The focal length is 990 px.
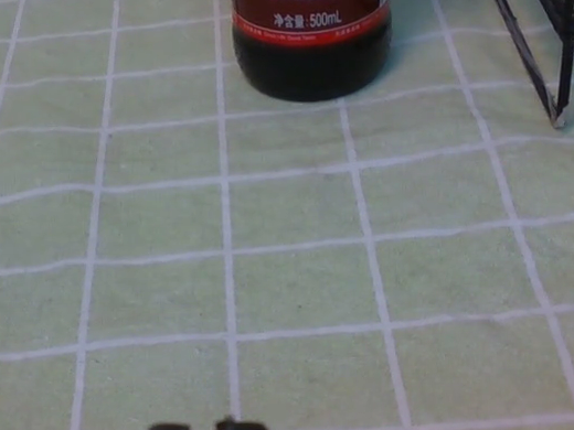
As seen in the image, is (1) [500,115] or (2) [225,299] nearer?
(2) [225,299]

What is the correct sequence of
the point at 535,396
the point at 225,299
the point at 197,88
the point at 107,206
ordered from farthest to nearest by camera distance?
the point at 197,88 > the point at 107,206 > the point at 225,299 > the point at 535,396

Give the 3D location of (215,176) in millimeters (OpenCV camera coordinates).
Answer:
(-27, -14, 376)

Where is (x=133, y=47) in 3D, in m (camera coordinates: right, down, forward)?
(-0.070, -0.076, 0.450)

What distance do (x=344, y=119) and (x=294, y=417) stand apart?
0.485ft

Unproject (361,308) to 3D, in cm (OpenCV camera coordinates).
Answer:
(2.4, 3.0, 32.1)

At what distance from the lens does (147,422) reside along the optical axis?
289 millimetres

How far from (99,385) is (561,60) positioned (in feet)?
0.670

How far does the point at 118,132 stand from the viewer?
40.0 centimetres

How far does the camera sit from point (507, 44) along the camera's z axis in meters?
0.432

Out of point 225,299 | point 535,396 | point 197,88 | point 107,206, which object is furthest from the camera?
point 197,88

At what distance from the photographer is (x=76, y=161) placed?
388mm

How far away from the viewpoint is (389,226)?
0.350 meters

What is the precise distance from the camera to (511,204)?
14.00 inches

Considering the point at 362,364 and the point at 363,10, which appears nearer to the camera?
the point at 362,364

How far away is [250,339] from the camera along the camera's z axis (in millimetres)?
313

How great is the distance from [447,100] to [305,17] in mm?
67

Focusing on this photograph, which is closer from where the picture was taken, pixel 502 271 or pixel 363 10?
pixel 502 271

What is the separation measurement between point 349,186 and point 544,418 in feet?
0.381

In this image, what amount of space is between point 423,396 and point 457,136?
127 mm

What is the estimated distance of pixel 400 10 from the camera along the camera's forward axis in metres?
0.458

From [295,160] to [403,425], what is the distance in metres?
0.128

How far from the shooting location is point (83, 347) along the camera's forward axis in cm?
31.2
